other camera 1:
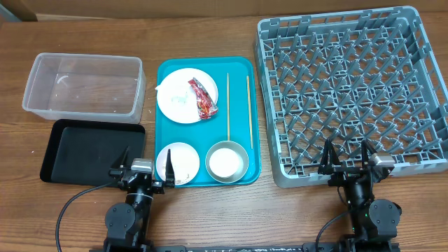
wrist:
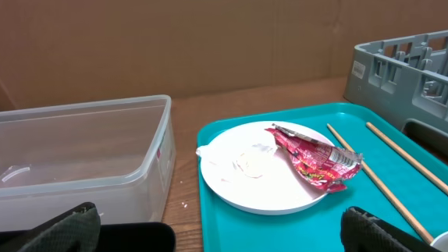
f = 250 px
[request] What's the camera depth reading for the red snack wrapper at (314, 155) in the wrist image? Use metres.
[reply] roughly 0.32 metres
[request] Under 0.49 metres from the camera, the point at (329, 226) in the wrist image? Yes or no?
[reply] yes
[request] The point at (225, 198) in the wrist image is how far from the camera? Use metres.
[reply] roughly 0.30 metres
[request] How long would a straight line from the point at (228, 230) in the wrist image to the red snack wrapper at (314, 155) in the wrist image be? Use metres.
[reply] roughly 0.14 metres
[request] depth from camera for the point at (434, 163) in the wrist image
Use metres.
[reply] roughly 0.32 metres
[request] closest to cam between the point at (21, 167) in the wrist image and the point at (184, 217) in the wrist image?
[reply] the point at (184, 217) in the wrist image
